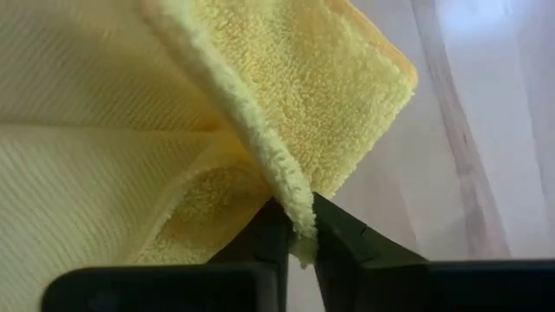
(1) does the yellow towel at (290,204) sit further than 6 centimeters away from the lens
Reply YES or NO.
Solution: YES
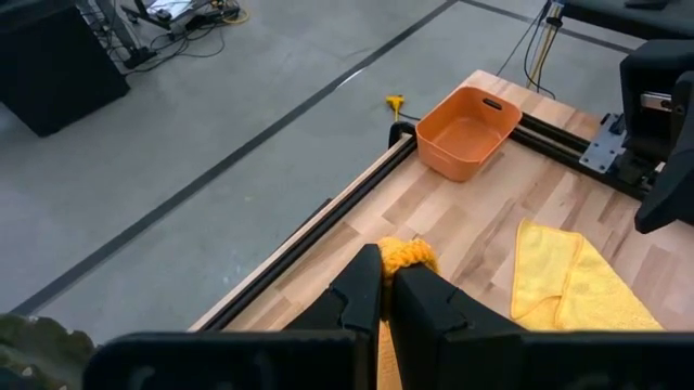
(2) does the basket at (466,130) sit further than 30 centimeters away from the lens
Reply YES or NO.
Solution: YES
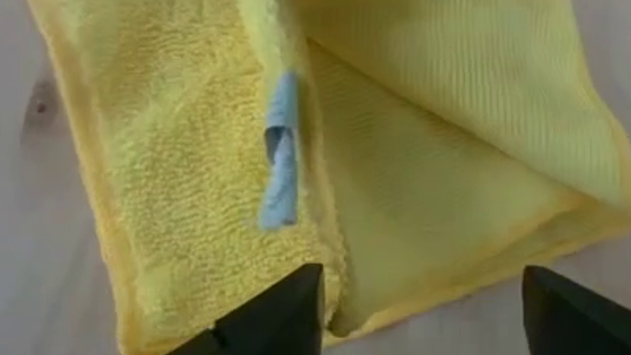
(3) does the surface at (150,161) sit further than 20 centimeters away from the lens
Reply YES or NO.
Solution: NO
